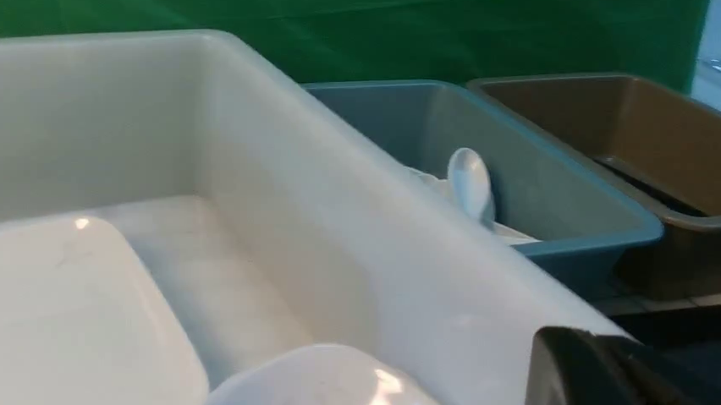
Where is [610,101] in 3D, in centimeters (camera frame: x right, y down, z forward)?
(26.6, -10.8, 83.8)

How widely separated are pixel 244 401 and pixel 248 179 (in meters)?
0.219

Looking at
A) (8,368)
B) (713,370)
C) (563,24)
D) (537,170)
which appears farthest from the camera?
(563,24)

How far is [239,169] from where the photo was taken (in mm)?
595

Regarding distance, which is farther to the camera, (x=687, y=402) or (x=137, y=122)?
(x=137, y=122)

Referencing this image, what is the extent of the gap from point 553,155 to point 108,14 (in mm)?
375

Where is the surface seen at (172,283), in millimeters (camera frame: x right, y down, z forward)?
(-137, 59, 550)

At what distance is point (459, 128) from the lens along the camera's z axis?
2.363 feet

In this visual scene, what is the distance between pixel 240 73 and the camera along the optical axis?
0.573 meters

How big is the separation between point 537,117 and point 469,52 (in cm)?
10.2

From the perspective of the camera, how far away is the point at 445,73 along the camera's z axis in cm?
77.3

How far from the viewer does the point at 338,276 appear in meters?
0.483

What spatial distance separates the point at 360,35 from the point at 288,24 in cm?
7.4

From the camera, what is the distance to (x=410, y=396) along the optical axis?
0.415m

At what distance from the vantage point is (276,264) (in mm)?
556

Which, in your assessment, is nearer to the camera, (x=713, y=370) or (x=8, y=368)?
(x=8, y=368)

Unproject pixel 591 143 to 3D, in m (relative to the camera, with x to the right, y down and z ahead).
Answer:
(0.252, -0.065, 0.857)

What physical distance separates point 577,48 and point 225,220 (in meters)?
0.435

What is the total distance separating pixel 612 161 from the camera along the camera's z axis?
86.2cm

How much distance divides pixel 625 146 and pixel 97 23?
0.570m

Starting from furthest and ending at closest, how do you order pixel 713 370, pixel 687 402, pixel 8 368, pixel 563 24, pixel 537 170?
pixel 563 24, pixel 537 170, pixel 713 370, pixel 8 368, pixel 687 402

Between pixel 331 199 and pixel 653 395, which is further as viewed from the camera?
pixel 331 199

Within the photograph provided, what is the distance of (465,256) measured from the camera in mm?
381
